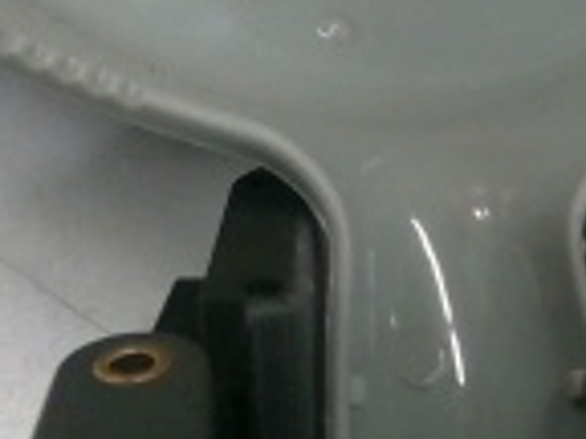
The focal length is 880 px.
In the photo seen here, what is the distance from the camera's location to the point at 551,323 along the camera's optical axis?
0.291 feet

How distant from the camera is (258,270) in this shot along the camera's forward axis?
83 millimetres

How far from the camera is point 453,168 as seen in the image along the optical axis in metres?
0.10

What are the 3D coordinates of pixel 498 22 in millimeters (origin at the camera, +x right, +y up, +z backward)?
(30, 28, -128)

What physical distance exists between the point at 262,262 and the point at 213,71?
3.9cm

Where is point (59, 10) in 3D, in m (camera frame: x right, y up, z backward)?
(-0.028, 0.025, -0.113)

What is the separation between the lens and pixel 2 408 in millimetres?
109

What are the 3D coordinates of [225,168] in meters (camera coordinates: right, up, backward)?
(-0.008, 0.006, -0.118)

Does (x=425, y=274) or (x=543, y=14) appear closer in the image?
(x=425, y=274)

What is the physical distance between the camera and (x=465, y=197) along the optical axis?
0.10 m

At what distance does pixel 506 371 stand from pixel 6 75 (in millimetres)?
77

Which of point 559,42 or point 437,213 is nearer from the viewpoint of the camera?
point 437,213

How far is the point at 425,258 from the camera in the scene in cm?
9.2

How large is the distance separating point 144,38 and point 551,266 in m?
0.06

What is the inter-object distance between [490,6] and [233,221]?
5.8 centimetres

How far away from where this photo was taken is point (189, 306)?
0.293ft

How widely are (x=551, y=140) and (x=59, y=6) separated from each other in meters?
0.06

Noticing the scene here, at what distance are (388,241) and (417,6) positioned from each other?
46 mm

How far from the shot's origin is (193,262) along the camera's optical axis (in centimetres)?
12.0

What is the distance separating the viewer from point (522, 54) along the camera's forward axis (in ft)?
0.42
